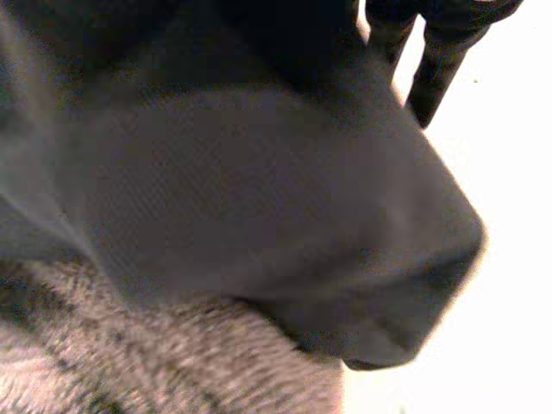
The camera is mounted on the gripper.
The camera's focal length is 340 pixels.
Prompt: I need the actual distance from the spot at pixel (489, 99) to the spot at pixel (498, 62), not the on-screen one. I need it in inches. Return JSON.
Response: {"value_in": 2.2}

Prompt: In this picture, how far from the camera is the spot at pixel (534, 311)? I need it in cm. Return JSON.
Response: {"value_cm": 44.7}

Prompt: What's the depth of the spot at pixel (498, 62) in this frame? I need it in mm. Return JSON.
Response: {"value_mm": 485}

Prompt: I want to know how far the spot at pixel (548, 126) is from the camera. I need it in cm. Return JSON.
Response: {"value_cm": 46.4}

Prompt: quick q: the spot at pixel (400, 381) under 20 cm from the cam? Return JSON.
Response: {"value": false}

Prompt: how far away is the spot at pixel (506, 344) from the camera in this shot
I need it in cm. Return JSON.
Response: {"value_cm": 45.0}

